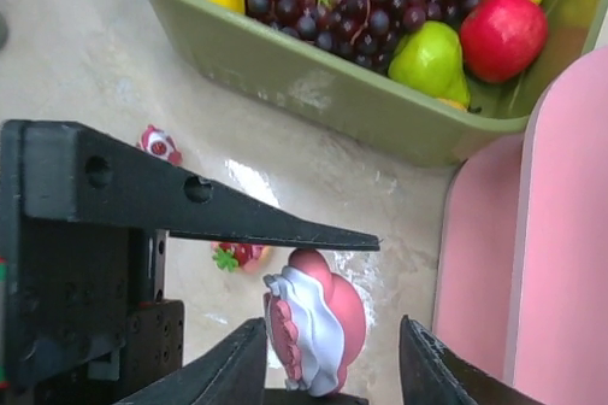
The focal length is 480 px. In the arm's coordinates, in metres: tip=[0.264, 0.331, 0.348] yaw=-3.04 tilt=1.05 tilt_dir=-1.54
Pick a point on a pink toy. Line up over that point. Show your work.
Pink toy: pixel (314, 310)
Spot straight below the gripper: (325, 329)
Offset right in the image ≈ -0.004 m
Offset up in the image ≈ 0.006 m
Image right, in the arm's axes = (cos(yaw), sin(yaw)) = (cos(-3.04), sin(-3.04)) = (-0.995, -0.101)
Image up, in the arm's axes = (-sin(yaw), cos(yaw)) = (0.101, -0.995)
Move = offset right × image right + offset up × image up = -0.004 × (-0.995, -0.101) + 0.006 × (0.101, -0.995) = (0.005, -0.006) m
Goal = tip + move = (0.264, 0.331) + (0.005, -0.006) = (0.269, 0.325) m
Distance to move = √(0.005² + (-0.006)²) = 0.008 m
Lined up before the move (within 0.02 m)? 0.008 < 0.02, so yes
